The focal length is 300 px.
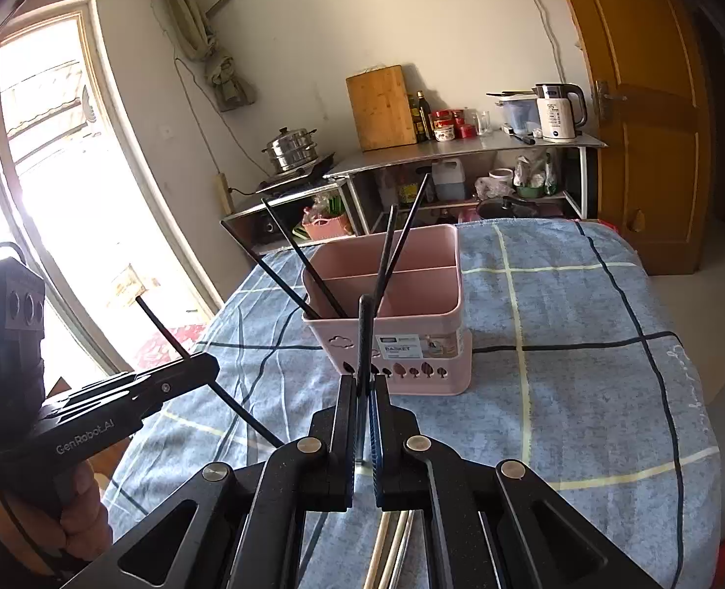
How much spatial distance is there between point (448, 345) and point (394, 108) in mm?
1453

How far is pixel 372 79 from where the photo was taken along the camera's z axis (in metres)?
1.27

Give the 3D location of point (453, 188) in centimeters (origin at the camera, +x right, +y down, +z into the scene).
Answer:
(45.9, -53.8, 142.2)

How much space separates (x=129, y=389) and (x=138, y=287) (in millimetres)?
4401

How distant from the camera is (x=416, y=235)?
0.30m

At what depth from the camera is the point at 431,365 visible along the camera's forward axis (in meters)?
0.28

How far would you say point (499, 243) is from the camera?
470 millimetres

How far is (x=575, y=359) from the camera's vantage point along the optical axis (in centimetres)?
25.9

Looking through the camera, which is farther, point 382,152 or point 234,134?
point 234,134

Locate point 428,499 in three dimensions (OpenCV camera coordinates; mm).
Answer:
(17, 52, 63)

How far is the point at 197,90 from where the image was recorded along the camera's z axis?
1214mm

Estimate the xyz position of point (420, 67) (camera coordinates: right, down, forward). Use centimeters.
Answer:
(29.2, -115.1, 119.7)

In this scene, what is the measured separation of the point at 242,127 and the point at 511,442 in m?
1.98

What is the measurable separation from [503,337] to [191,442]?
16.55 inches

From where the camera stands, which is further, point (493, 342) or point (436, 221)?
point (436, 221)

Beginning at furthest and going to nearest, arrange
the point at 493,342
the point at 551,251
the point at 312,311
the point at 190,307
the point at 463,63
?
1. the point at 190,307
2. the point at 463,63
3. the point at 551,251
4. the point at 493,342
5. the point at 312,311

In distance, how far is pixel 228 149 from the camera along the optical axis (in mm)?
1480

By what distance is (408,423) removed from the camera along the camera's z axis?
89mm

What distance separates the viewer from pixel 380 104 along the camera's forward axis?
1.33m

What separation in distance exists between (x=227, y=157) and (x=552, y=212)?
1.73m

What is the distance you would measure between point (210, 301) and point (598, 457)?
1.72m

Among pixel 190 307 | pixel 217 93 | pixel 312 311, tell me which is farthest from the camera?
pixel 190 307

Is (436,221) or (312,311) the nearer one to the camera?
(312,311)
